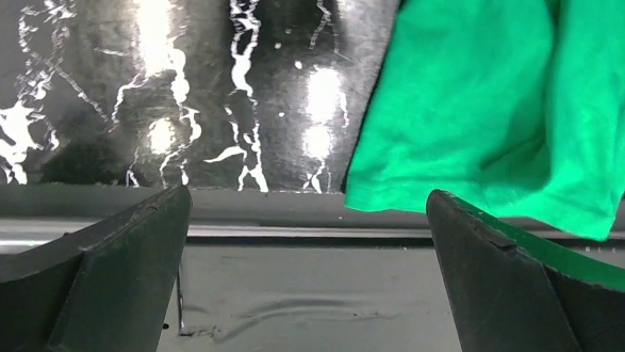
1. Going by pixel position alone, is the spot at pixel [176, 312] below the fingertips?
yes
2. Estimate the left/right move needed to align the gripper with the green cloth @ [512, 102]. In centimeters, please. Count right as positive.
11.6
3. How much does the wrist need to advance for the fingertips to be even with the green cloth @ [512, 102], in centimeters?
9.3
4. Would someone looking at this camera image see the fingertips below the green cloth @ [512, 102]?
yes
